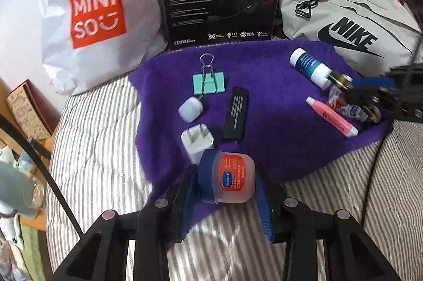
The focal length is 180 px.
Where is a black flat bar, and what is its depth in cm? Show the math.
Pixel: (236, 113)
Edges: (226, 113), (246, 116)
Size in the image = √((246 − 226)² + (116 − 113)²) = 20 px
Real size ≈ 2.4 cm
Depth = focal length × real size ÷ size in the image = 180 × 2.4 ÷ 20 = 21.6 cm
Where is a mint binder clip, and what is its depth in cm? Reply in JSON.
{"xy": [208, 83], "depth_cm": 23.6}
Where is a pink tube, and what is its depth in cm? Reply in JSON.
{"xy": [331, 116], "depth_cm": 20.9}
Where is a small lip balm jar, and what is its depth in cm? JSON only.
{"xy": [231, 180], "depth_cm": 10.3}
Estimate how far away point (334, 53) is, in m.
0.277
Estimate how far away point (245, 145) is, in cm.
19.7
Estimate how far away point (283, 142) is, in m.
0.201
